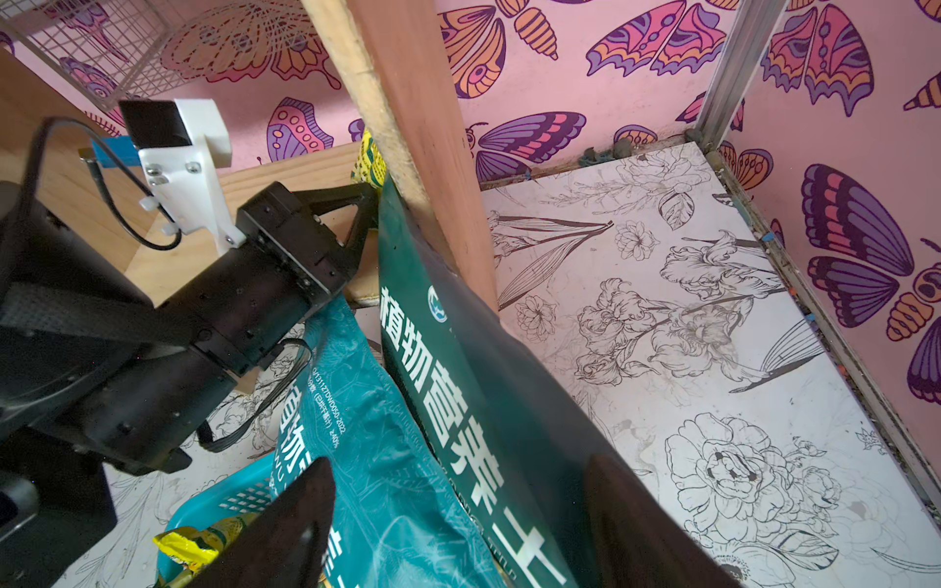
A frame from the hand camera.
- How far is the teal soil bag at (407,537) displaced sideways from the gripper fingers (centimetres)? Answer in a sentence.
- Lining my fingers up with the teal soil bag at (407,537) takes a sideways move of 2.7 cm left.
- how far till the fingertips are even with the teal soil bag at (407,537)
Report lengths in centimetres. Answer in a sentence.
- In the pointing direction, the distance still to close between the jaws and the teal soil bag at (407,537) is 2.8 cm.
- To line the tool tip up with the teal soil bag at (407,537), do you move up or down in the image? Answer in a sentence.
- In the camera picture, the jaws need to travel toward the teal soil bag at (407,537) by going down.
